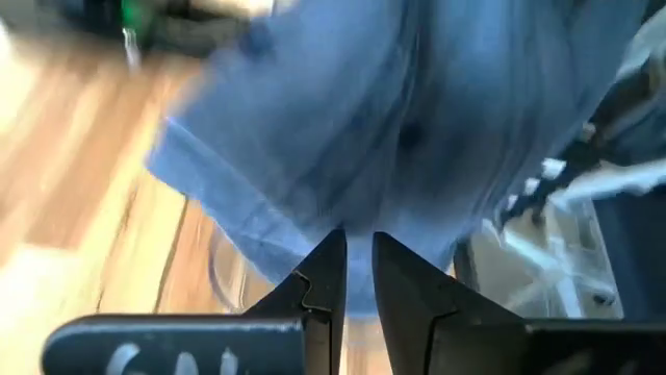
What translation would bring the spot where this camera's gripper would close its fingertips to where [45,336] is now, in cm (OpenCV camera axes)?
(-18.0, 6.6, 8.5)

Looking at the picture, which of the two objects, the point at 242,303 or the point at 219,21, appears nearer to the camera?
the point at 242,303

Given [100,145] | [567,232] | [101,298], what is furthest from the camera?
[567,232]

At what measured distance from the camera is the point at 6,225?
220 mm

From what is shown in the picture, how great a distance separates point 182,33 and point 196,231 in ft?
0.661

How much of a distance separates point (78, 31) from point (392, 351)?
37.7 cm

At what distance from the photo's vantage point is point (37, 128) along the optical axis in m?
0.260

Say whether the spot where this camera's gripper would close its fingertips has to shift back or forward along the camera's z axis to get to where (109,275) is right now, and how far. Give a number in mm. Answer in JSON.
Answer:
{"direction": "forward", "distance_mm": 111}

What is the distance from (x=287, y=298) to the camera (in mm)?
63

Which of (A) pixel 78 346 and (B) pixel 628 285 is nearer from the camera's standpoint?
(A) pixel 78 346

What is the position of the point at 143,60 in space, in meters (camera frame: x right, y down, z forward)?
(-0.185, -0.125, 0.321)

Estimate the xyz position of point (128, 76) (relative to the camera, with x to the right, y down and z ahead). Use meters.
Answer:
(-0.192, -0.106, 0.310)

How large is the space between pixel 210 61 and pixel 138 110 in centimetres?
8.8

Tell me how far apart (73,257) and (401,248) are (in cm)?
23.2

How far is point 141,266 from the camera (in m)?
0.228

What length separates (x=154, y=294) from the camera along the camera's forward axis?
22.1cm

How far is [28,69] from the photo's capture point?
0.939ft

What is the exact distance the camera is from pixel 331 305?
0.201 ft

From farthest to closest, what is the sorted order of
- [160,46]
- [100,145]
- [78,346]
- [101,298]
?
[160,46], [100,145], [101,298], [78,346]

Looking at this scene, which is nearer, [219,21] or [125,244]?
[125,244]

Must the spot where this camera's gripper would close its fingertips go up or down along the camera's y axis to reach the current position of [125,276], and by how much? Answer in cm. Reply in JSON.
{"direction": "down", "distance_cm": 3.8}

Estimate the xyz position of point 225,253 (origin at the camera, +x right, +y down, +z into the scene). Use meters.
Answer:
(-0.081, 0.046, 0.248)

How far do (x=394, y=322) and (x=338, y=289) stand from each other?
0.022 metres

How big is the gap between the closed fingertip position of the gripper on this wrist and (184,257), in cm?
17.7

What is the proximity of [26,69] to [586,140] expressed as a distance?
0.593 m

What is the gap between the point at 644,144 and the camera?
41.2 cm

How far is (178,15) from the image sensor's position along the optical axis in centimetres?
33.7
